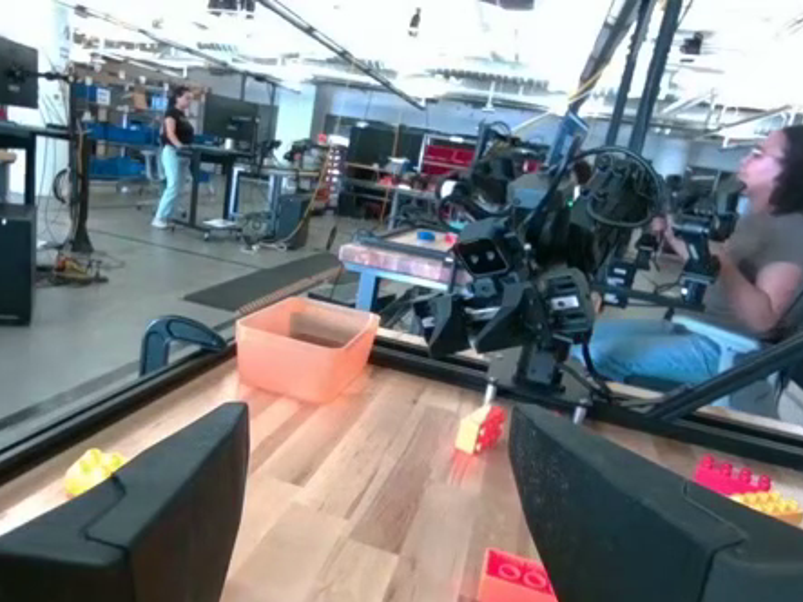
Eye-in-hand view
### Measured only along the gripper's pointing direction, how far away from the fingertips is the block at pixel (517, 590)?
About 7.5in along the axis.

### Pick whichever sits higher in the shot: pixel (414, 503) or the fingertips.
In the shot, the fingertips appear higher than pixel (414, 503).

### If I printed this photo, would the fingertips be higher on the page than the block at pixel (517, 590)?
Yes.

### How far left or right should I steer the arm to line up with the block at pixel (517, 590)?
Roughly 4.0in right for the block at pixel (517, 590).

